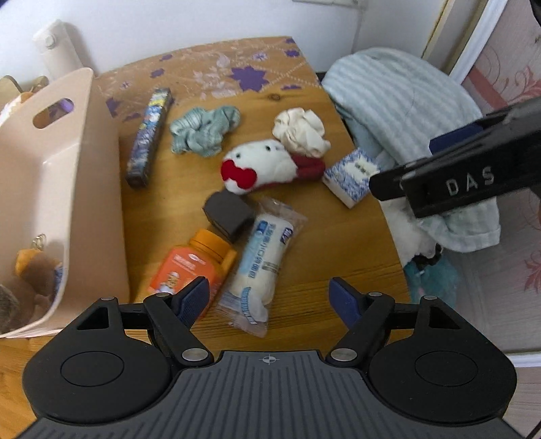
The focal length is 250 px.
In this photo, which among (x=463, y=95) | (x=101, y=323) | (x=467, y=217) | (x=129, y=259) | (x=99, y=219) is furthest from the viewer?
(x=463, y=95)

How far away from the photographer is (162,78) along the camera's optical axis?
0.333m

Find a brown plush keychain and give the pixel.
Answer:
(34,270)

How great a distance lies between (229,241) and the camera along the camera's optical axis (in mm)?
232

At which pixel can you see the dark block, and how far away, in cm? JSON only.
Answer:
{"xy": [228, 216], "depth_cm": 21.6}

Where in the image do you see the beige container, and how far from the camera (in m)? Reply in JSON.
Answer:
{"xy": [101, 189], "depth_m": 0.186}

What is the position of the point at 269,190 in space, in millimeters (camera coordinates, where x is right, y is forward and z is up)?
(-2, 260, 34)

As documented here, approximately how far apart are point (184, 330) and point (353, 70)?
0.442 meters

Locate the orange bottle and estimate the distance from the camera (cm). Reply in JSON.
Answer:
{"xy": [191, 267], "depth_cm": 18.6}

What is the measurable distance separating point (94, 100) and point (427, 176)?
0.278 meters

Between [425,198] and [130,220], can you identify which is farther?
[130,220]

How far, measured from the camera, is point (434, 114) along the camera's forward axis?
29.0 centimetres

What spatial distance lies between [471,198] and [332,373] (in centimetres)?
8.0

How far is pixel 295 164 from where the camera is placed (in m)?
0.229

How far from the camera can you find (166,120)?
0.972 feet

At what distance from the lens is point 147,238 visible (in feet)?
0.775

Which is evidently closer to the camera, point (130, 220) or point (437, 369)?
point (437, 369)

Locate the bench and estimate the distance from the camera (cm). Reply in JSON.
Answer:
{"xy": [355, 257], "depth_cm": 23.9}

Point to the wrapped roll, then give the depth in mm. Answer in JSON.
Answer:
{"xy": [262, 267], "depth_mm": 209}

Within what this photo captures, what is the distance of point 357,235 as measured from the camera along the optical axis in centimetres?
24.7

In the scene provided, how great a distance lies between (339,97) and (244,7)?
24.3 cm

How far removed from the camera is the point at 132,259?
0.227 m

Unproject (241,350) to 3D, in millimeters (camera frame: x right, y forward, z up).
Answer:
(-25, 203, -110)
